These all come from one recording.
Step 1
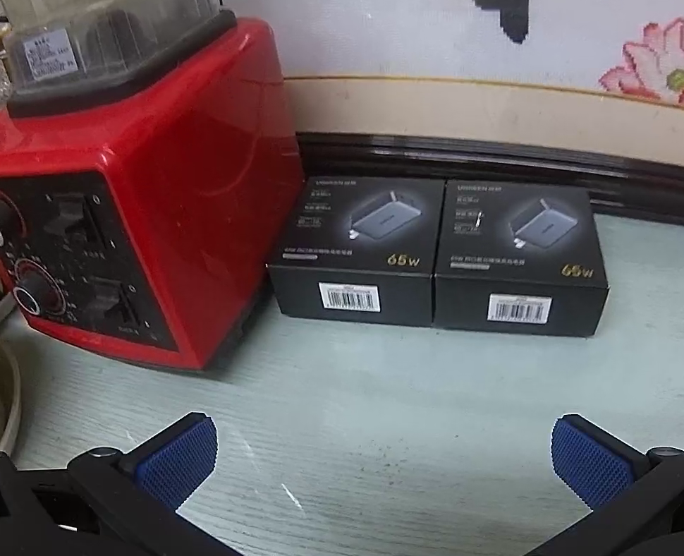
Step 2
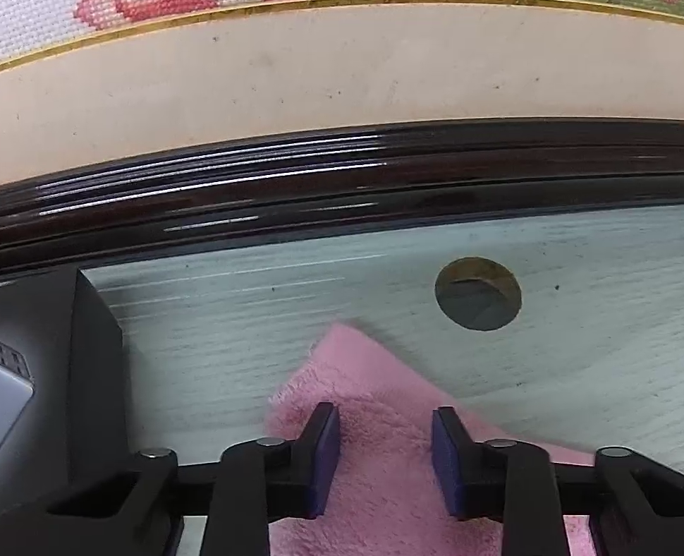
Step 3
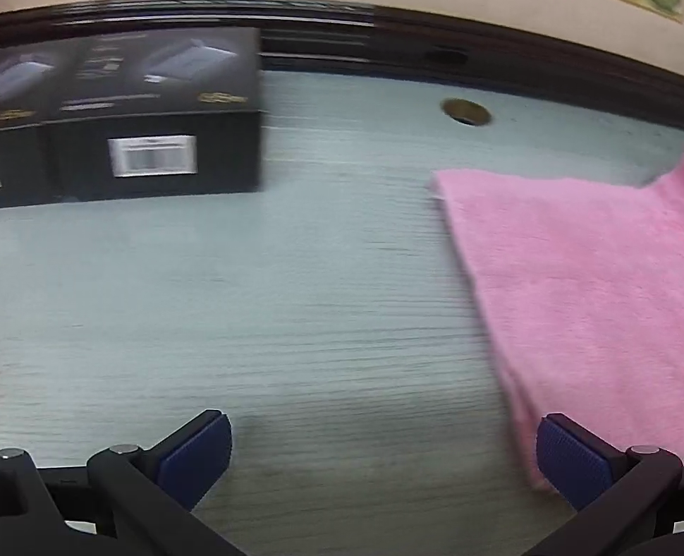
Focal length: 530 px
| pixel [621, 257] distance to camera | 237mm |
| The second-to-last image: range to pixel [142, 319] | 199mm |
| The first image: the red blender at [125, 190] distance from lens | 212mm |
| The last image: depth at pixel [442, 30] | 327mm |
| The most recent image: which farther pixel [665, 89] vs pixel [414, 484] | pixel [665, 89] |
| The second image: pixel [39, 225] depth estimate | 180mm |
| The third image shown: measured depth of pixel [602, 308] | 214mm |
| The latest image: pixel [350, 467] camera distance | 168mm |
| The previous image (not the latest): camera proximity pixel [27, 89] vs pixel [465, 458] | pixel [465, 458] |
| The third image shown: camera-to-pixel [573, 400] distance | 182mm |
